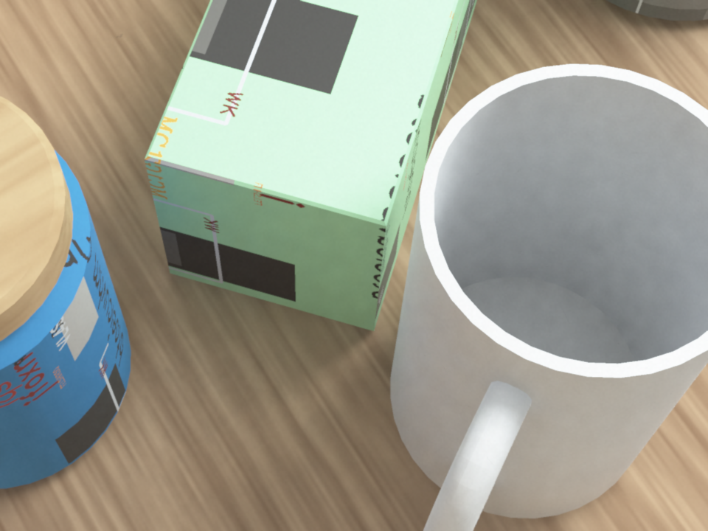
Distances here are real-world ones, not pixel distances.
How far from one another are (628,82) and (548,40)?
14.5 cm

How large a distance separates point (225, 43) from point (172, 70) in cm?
8.4

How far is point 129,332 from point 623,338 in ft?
0.479

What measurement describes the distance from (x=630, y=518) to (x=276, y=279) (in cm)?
12.1

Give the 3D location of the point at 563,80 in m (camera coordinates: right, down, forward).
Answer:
(0.048, -0.042, 0.306)

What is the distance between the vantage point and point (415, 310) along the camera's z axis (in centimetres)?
31.4

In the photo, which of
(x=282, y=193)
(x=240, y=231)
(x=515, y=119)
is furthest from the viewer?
(x=240, y=231)

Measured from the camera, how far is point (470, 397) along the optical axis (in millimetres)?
311

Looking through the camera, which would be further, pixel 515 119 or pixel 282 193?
pixel 282 193

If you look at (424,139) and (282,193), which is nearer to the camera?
(282,193)

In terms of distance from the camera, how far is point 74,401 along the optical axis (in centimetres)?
34.5

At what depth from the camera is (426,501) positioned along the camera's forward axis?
37.9 cm

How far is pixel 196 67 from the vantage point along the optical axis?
354 millimetres

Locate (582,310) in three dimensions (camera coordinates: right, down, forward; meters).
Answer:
(0.068, 0.014, 0.401)

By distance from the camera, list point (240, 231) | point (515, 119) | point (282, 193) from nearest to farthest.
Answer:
point (515, 119)
point (282, 193)
point (240, 231)

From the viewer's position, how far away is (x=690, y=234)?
0.331 meters

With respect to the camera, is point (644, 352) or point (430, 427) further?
point (644, 352)

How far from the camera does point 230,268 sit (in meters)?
0.389

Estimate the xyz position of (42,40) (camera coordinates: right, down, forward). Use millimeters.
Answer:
(-102, -74, 440)

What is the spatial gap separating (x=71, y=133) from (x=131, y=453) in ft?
0.353

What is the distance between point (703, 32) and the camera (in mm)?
449

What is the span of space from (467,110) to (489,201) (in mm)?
58

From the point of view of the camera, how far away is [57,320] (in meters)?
0.306
